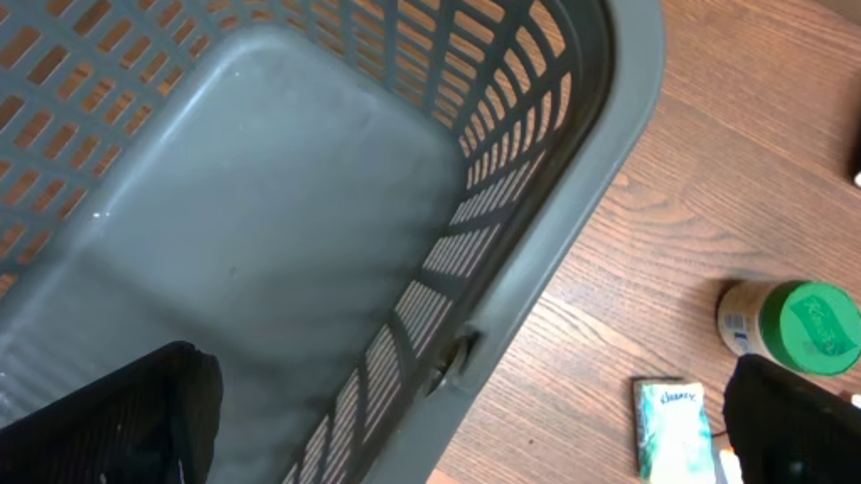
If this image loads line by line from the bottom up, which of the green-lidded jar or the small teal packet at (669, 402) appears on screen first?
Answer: The small teal packet
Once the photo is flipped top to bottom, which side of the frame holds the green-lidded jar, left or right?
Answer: Right
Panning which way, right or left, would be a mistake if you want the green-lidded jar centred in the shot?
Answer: Left
